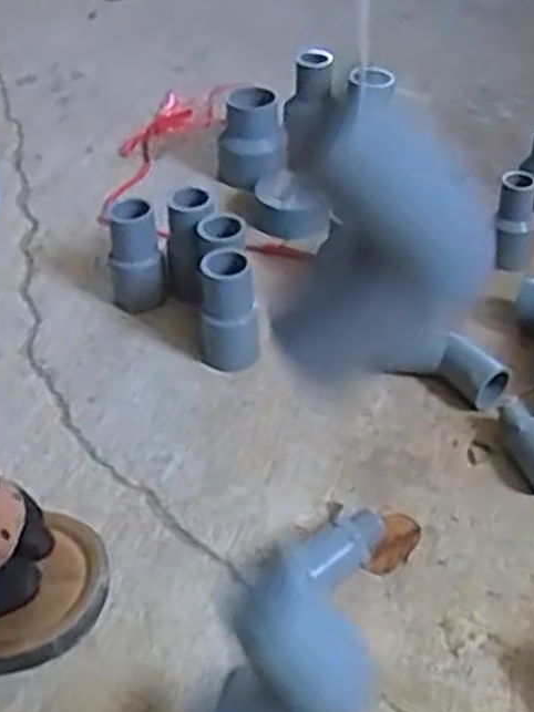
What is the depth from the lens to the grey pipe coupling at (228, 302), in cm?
61.2
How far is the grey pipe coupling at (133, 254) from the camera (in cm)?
65.4
